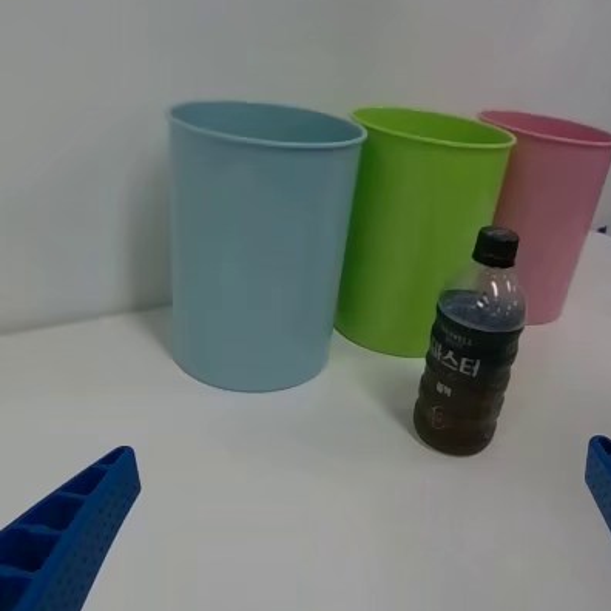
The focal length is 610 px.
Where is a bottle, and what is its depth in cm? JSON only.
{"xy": [477, 332], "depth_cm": 40.4}
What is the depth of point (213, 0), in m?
0.500
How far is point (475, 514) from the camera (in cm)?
40.0
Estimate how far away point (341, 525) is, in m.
0.382
